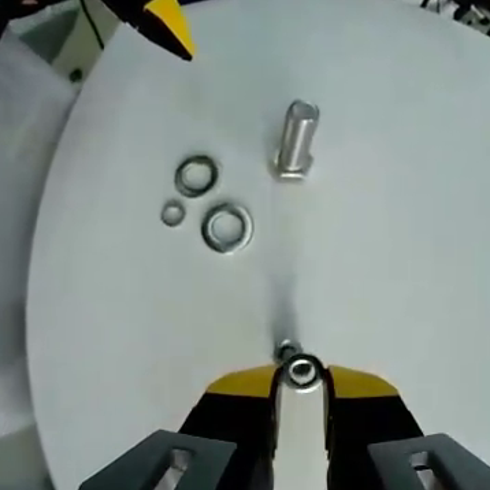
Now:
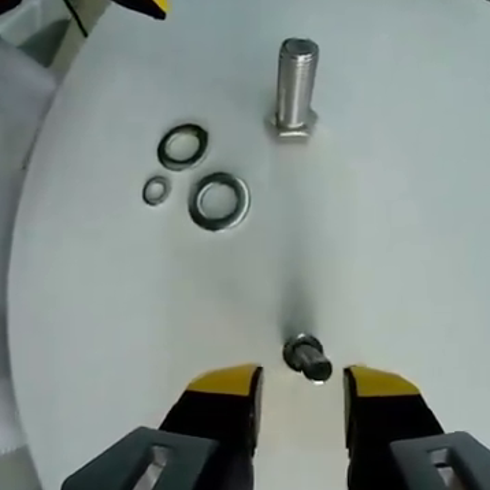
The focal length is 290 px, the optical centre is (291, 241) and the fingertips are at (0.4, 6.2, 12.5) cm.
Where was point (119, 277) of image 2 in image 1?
[138, 286]
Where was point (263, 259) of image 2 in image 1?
[261, 279]
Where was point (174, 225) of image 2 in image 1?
[187, 245]
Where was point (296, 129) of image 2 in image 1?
[294, 171]
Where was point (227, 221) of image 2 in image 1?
[234, 245]
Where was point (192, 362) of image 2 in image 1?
[198, 362]
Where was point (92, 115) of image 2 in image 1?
[111, 134]
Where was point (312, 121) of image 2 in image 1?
[309, 164]
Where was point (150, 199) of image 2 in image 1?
[167, 220]
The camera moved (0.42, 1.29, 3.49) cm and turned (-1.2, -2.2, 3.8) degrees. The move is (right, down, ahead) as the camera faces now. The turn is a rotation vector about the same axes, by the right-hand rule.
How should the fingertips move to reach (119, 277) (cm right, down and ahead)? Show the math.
In image 1: (138, 286)
Lens distortion: too large to triangulate
Depth by eye ≈ 14.7 cm
Right of the camera ≈ -10.0 cm
Down from the camera ≈ 2.1 cm
From the fingertips = (right, down, depth) - fingertips = (-10.0, 2.1, 14.7) - (0.4, 6.2, 12.5) = (-10.4, -4.1, 2.2) cm
Between the fingers? no
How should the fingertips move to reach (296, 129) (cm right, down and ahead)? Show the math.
In image 1: (294, 171)
Lens distortion: too large to triangulate
Depth by eye ≈ 16.7 cm
Right of the camera ≈ 0.3 cm
Down from the camera ≈ -6.8 cm
From the fingertips = (right, down, depth) - fingertips = (0.3, -6.8, 16.7) - (0.4, 6.2, 12.5) = (-0.1, -13.0, 4.2) cm
Between the fingers? no
